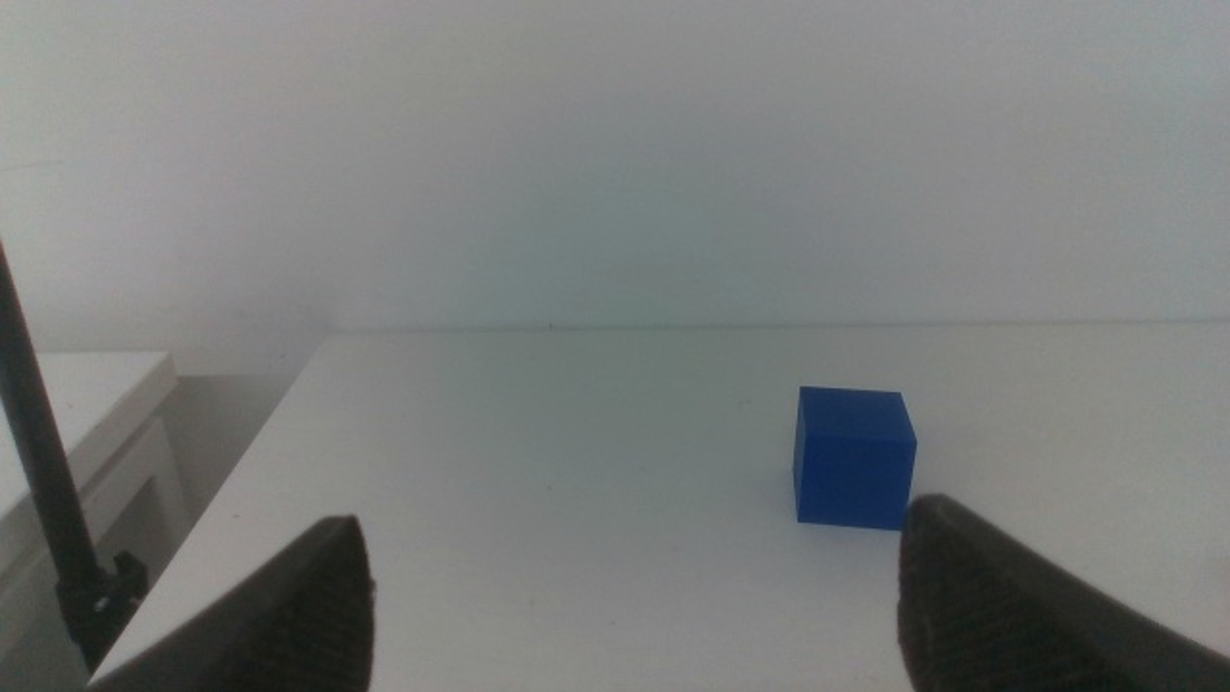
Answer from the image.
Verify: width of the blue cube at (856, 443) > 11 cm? Nope
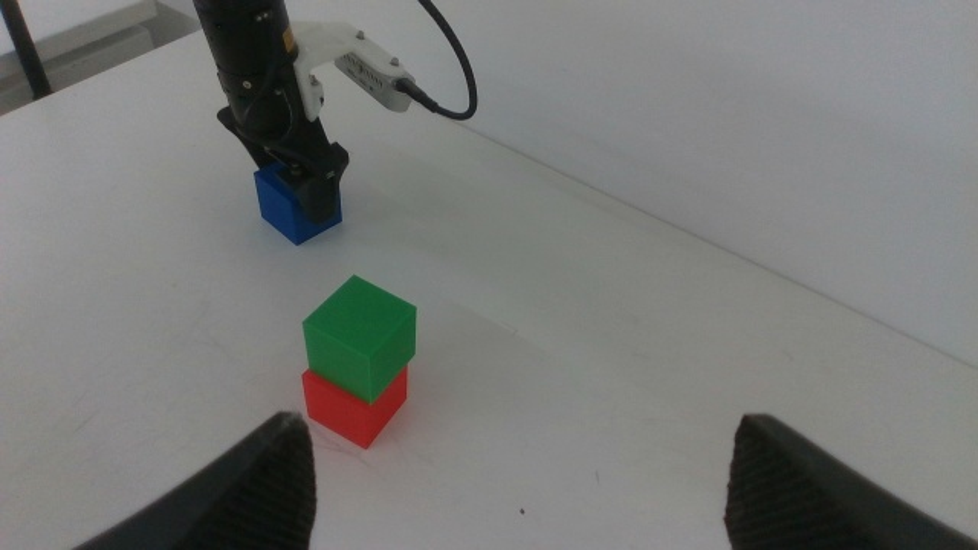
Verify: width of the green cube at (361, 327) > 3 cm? Yep
